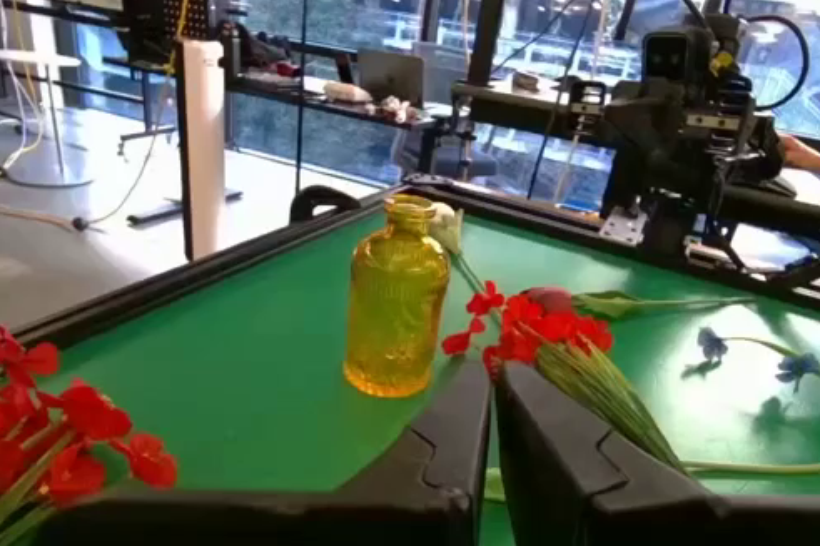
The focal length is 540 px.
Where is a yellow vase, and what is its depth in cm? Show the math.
Pixel: (398, 288)
Edge pixels: (391, 397), (405, 195)
Size in the image = √((405 - 391)² + (397 - 195)²) = 202 px
Actual size ≈ 13.6 cm
Depth = focal length · actual size / size in the image = 540 · 13.6 / 202 = 36.4 cm
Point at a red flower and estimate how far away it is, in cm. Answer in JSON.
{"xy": [154, 465], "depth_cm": 27.3}
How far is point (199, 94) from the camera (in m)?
2.080
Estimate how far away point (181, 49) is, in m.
1.979
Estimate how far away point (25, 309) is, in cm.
206.9
